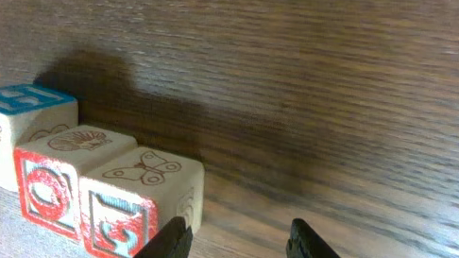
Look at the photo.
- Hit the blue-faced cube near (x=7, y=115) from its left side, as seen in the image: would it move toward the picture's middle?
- yes
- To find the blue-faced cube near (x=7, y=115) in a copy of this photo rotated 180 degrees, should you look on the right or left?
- right
